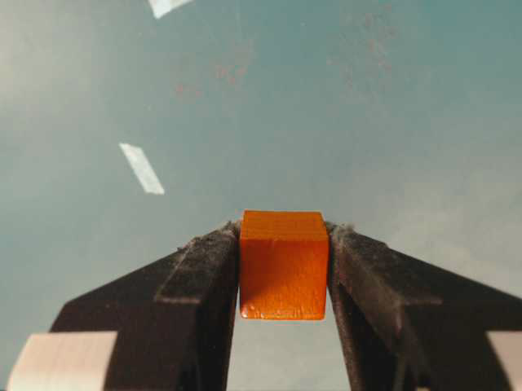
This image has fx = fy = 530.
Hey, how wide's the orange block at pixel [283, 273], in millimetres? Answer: 21mm
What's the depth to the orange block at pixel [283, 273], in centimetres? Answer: 12.8cm
